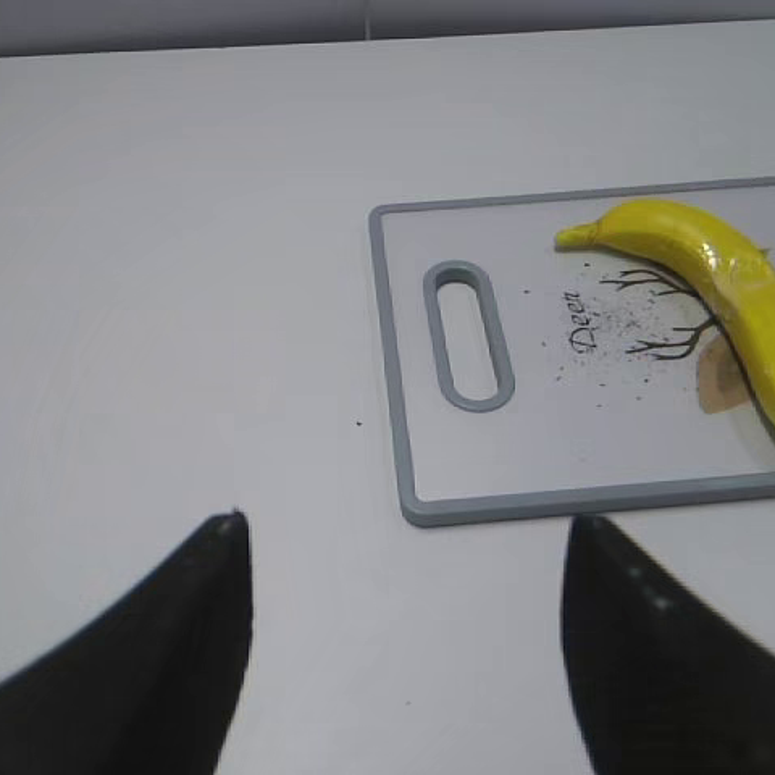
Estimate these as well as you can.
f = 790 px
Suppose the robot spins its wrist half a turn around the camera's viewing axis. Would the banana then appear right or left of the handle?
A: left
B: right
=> A
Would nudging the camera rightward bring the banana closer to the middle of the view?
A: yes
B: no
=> A
